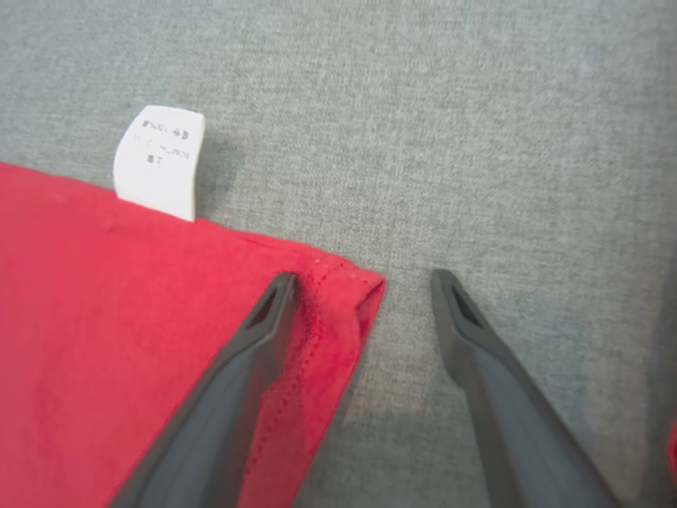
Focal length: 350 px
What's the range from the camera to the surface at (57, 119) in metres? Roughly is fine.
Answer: 0.13 m
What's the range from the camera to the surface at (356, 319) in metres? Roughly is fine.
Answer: 0.09 m
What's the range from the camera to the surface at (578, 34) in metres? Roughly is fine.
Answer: 0.09 m
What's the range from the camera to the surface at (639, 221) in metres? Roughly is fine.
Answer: 0.08 m
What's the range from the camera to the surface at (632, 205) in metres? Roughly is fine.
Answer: 0.09 m
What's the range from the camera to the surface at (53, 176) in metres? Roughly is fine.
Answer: 0.12 m
